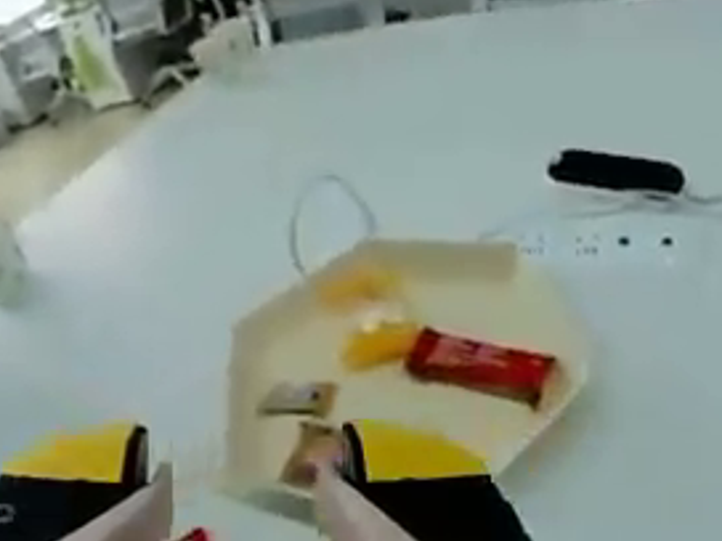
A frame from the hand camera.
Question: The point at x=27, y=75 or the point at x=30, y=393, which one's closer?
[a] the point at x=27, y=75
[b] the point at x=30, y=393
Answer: [b] the point at x=30, y=393

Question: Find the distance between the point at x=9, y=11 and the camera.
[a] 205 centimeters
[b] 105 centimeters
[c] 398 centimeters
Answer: [c] 398 centimeters

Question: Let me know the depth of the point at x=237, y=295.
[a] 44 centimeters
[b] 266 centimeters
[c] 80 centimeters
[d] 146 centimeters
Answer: [a] 44 centimeters

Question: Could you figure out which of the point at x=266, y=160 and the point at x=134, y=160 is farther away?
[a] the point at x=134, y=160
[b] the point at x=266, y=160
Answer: [a] the point at x=134, y=160

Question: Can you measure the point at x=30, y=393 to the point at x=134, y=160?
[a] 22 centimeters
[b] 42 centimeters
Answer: [b] 42 centimeters

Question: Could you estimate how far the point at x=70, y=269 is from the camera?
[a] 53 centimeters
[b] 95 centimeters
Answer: [a] 53 centimeters

